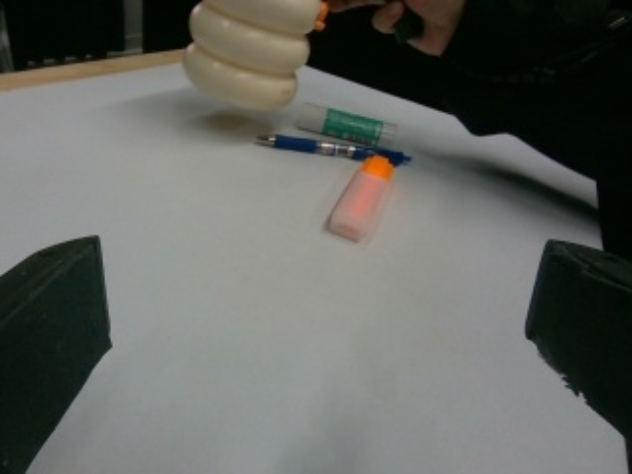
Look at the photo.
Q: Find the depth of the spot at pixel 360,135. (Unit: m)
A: 0.431 metres
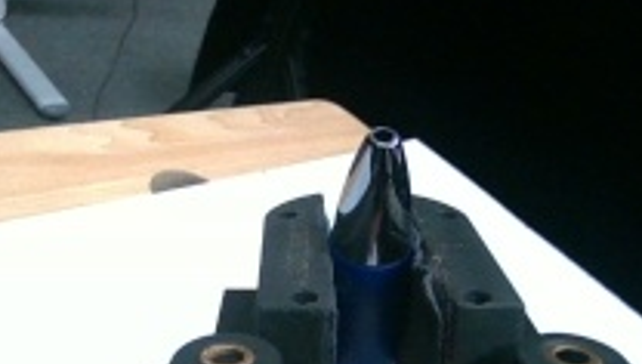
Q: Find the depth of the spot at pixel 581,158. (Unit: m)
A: 1.181 metres
